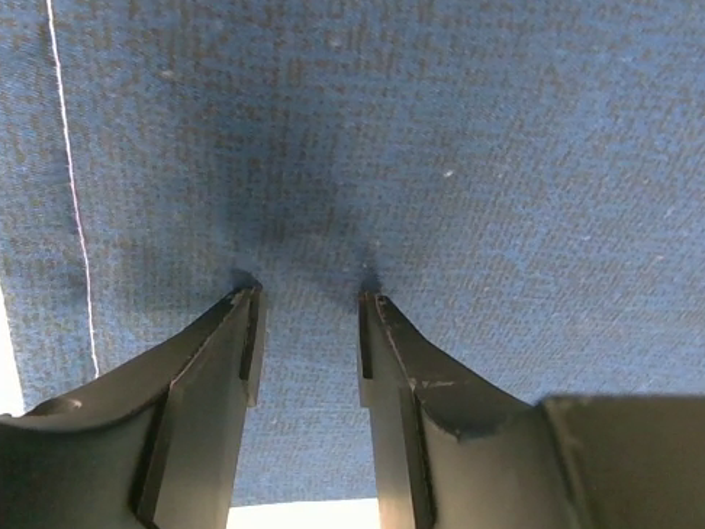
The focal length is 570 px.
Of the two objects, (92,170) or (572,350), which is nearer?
(92,170)

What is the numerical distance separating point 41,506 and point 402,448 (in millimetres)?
43

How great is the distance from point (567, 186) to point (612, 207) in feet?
0.054

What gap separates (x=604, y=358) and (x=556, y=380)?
0.056 feet

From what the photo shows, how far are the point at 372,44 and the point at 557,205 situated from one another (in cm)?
6.5

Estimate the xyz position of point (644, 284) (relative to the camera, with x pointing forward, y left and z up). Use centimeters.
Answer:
(16.9, -8.5, -0.6)

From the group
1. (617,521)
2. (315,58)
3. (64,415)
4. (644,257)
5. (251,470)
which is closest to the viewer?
(617,521)

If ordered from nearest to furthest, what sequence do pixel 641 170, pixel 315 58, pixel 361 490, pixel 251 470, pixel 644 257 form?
1. pixel 315 58
2. pixel 641 170
3. pixel 644 257
4. pixel 251 470
5. pixel 361 490

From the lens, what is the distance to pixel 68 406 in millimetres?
73

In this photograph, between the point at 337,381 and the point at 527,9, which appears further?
the point at 337,381

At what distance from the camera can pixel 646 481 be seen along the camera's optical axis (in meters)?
0.033

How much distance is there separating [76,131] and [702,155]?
140mm

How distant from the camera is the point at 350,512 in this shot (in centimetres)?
25.7

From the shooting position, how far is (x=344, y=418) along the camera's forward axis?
0.639ft

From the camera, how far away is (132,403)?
0.245ft

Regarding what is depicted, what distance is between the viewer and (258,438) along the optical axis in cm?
19.5

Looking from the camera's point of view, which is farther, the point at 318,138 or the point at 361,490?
the point at 361,490

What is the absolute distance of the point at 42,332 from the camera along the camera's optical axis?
0.140 metres

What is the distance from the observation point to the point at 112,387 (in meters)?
0.083

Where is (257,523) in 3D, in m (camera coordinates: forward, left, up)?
(0.251, 0.042, -0.113)

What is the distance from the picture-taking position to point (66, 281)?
0.427 feet

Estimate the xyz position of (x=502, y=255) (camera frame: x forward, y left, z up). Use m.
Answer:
(0.151, -0.039, 0.002)

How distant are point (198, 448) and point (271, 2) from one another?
77mm
